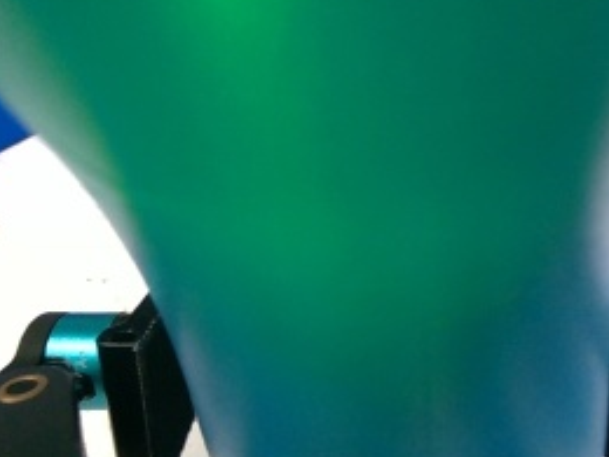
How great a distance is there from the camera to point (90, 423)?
0.168 m

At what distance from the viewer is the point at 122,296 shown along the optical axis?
214mm

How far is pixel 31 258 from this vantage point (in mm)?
246

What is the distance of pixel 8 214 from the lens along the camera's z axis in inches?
11.14

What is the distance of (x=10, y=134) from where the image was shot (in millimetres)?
352

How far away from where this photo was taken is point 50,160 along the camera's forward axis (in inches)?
12.88

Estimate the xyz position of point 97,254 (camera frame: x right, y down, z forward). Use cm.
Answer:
(-9.6, 1.2, 24.0)

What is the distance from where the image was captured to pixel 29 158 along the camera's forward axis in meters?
0.335

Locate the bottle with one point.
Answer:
(387, 221)

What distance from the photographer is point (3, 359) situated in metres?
0.197
